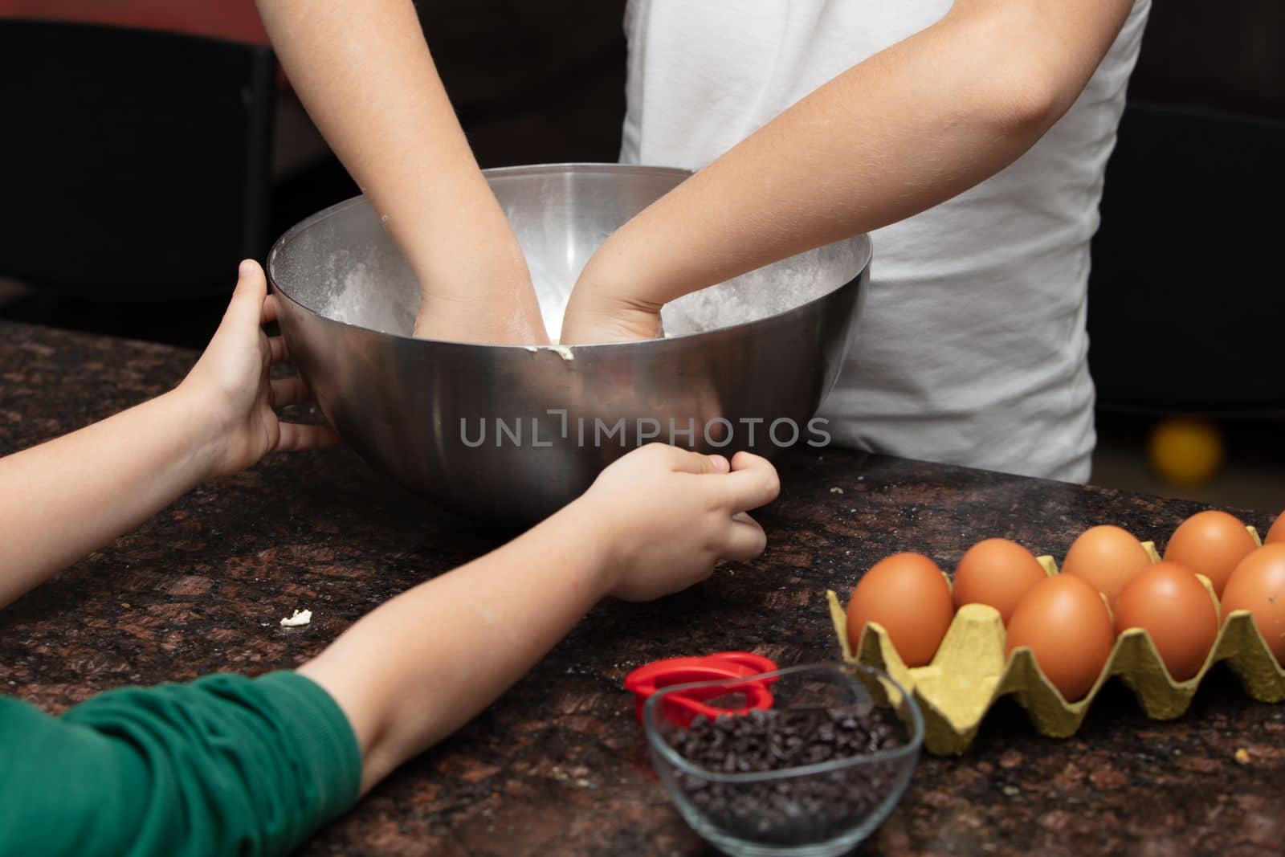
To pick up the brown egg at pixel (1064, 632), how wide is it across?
46 millimetres
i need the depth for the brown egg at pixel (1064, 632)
823 millimetres
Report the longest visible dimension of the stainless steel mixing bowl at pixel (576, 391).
264 millimetres
